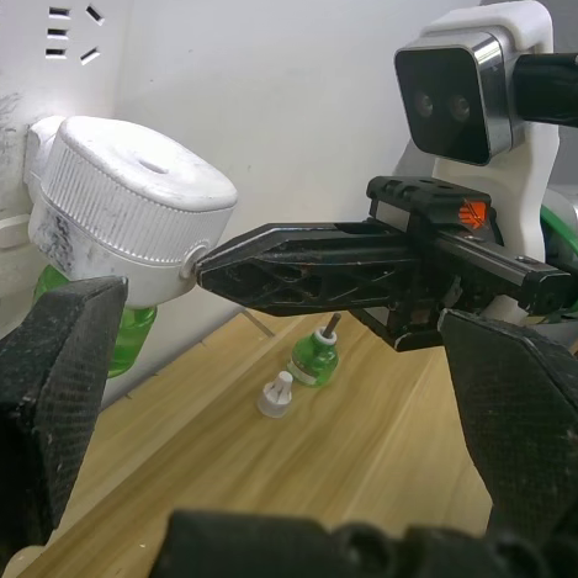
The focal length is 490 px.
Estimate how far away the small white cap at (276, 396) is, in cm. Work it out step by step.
Real size ~ 4.0 cm
Endpoints: (268, 415), (287, 373)
Apparent size = sqrt((287 - 268)**2 + (415 - 373)**2) = 46 px
Depth = focal length * real size / apparent size = 490 * 4.0 / 46 = 42.6 cm
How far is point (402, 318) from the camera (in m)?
0.172
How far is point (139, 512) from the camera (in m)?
0.317
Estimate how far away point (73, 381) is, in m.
0.072
